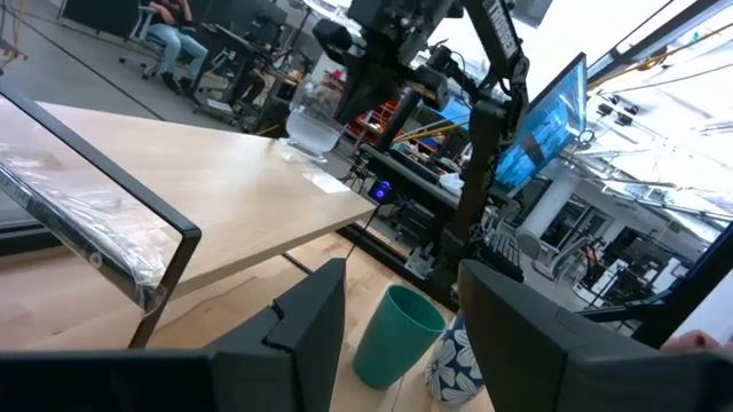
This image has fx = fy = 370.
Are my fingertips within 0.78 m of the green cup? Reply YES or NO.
YES.
